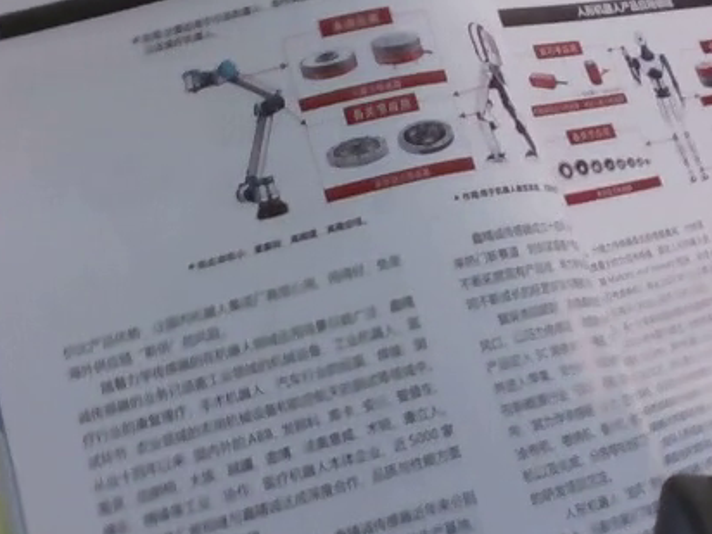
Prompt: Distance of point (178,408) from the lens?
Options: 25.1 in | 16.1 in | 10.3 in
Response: 10.3 in

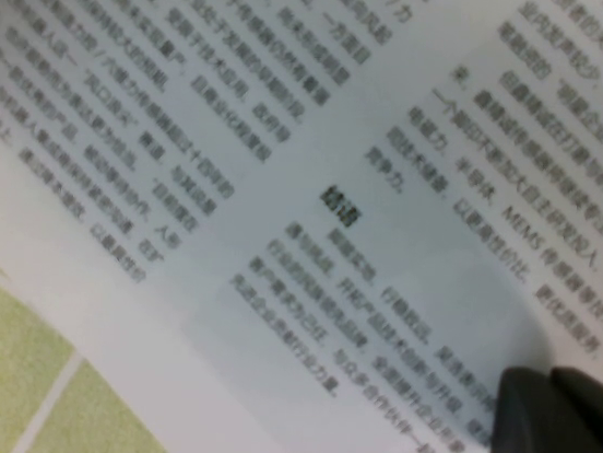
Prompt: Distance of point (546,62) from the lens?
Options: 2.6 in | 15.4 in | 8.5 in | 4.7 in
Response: 4.7 in

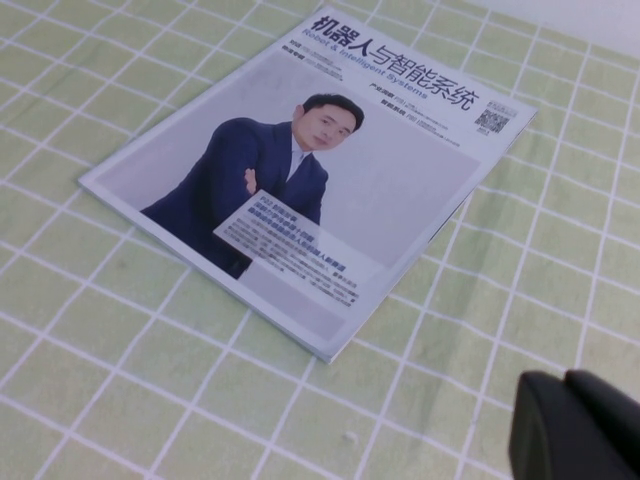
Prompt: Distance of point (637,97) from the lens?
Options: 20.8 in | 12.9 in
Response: 20.8 in

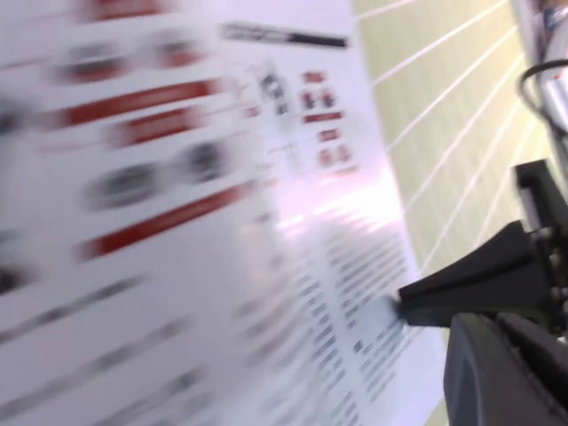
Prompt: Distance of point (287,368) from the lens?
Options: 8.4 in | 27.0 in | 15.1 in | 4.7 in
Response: 8.4 in

